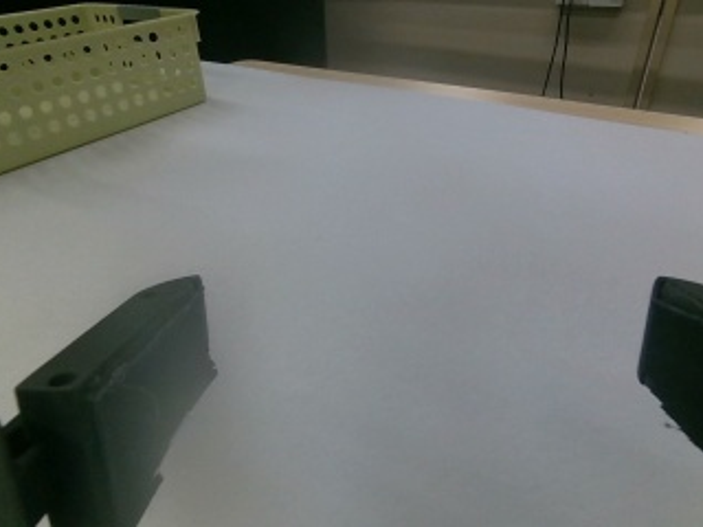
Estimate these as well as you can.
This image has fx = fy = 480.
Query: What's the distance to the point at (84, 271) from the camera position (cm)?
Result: 26.0 centimeters
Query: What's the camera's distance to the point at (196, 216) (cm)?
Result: 29.7 centimeters
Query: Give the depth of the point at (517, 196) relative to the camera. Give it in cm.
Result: 28.7 centimeters
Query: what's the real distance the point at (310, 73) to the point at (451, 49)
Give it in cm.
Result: 100.0 centimeters
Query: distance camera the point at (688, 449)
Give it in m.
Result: 0.149 meters
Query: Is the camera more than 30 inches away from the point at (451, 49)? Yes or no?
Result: Yes
